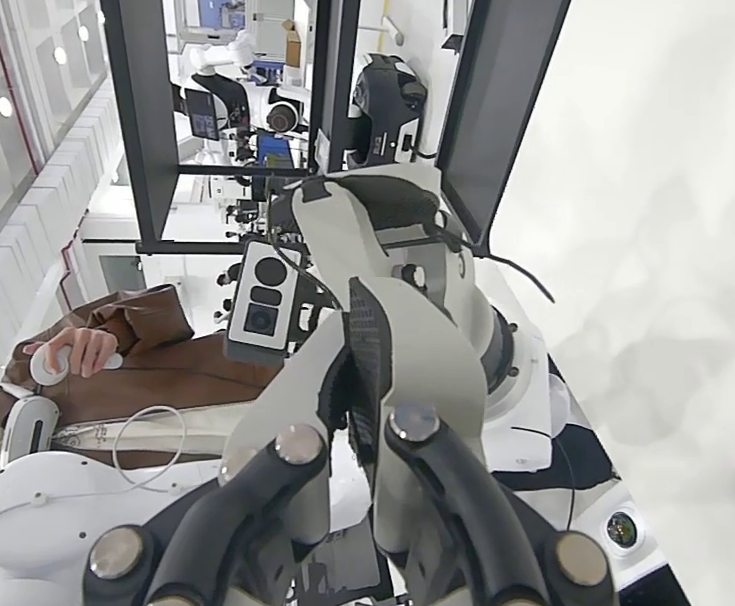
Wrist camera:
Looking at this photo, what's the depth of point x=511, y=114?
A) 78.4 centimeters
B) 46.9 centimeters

A)

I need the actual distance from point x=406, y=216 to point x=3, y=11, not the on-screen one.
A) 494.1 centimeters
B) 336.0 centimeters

A)

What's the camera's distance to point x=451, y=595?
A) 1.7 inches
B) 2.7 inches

B)

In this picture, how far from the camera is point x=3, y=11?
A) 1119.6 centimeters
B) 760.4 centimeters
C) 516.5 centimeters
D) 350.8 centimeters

D)

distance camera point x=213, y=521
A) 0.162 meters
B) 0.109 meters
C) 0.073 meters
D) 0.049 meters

C)

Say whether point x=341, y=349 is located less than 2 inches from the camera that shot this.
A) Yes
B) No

B)

